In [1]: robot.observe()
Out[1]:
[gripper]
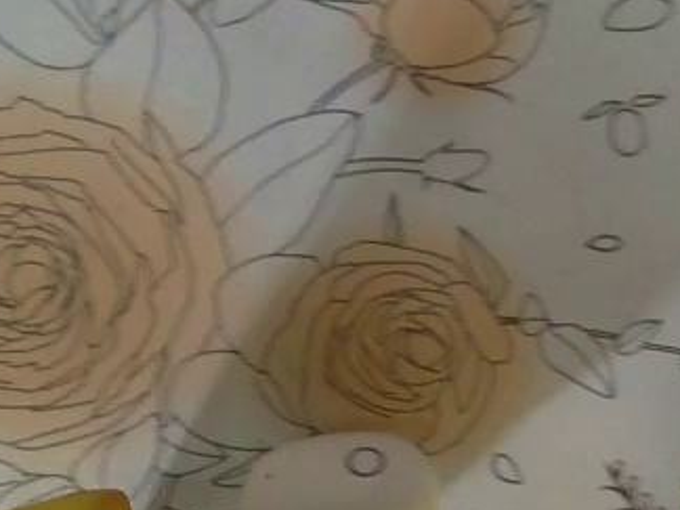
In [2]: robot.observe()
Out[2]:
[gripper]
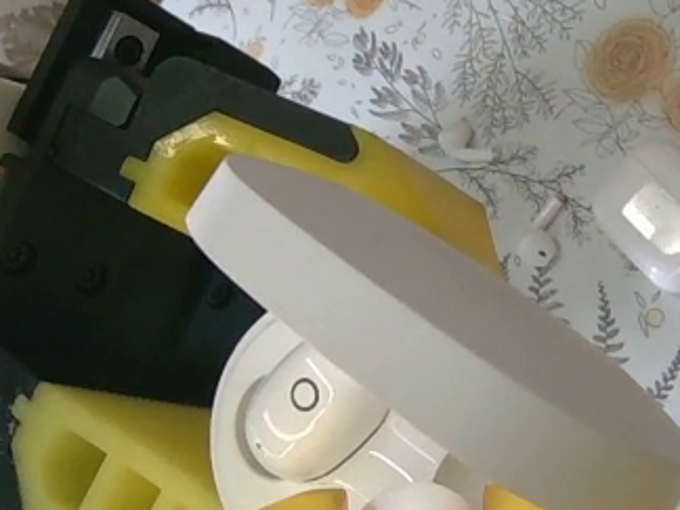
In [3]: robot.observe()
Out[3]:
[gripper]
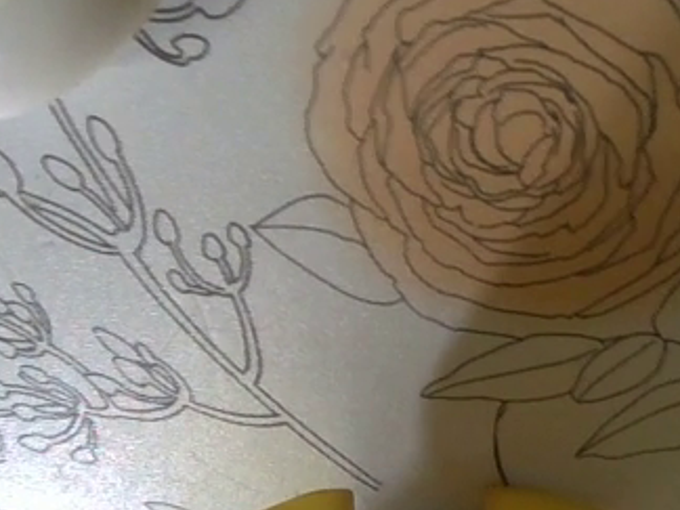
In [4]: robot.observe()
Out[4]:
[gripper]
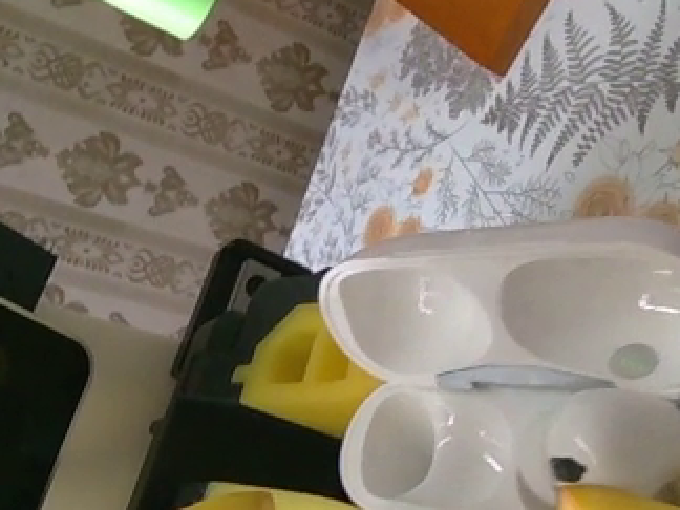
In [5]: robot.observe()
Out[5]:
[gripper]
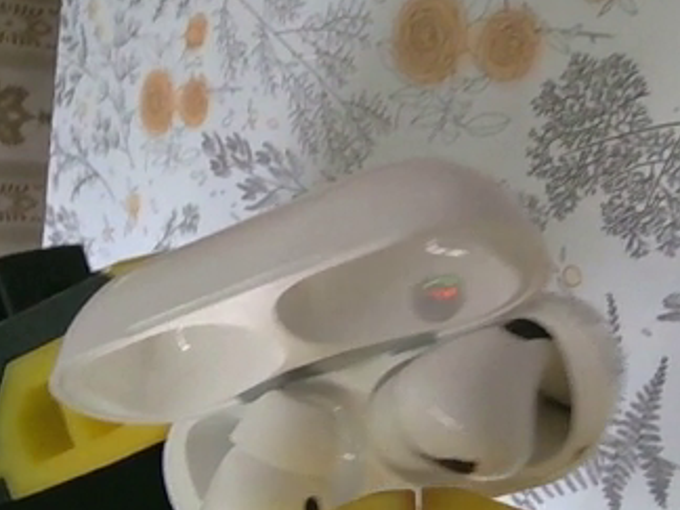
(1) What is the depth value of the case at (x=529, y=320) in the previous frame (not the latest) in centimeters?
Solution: 10.3 centimeters.
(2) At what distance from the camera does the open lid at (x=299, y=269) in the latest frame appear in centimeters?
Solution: 8.2 centimeters.
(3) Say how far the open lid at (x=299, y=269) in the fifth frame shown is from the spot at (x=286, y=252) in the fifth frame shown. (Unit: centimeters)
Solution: 0.2 centimeters.
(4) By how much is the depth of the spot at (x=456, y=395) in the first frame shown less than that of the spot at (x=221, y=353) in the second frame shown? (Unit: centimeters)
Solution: 7.9 centimeters.
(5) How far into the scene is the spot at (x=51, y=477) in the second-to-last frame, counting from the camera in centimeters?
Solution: 15.2 centimeters.
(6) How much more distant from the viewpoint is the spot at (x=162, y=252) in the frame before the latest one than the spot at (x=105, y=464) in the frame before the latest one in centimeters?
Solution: 60.6 centimeters.
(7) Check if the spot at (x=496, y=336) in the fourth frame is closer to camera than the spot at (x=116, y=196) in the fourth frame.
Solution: Yes.
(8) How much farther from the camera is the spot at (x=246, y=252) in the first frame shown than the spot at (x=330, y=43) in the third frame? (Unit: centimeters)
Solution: 2.4 centimeters.
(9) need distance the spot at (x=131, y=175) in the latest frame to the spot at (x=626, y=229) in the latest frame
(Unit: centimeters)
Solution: 33.9 centimeters.
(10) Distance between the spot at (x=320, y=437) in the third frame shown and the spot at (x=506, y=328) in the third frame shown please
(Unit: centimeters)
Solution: 2.7 centimeters.
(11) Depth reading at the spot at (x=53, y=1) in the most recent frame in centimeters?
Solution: 66.3 centimeters.
